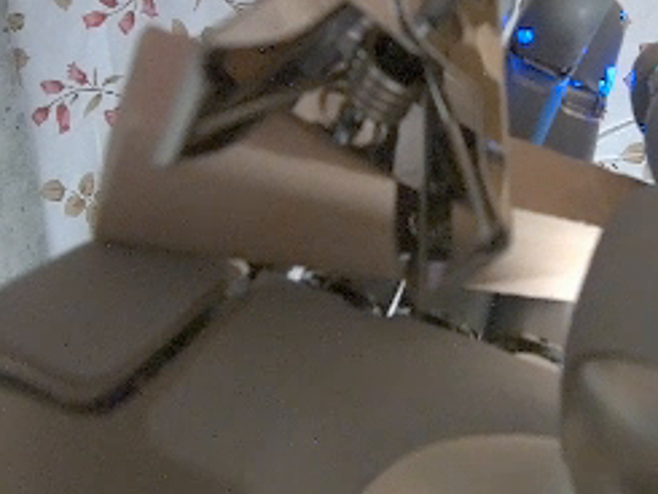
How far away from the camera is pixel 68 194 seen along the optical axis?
0.677m

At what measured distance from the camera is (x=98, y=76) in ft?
2.111

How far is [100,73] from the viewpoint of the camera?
0.643 meters

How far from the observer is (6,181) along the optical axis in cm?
77.8

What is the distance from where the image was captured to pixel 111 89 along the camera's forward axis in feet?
2.116

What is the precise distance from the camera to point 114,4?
624 millimetres

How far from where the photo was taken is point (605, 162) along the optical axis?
0.555 meters
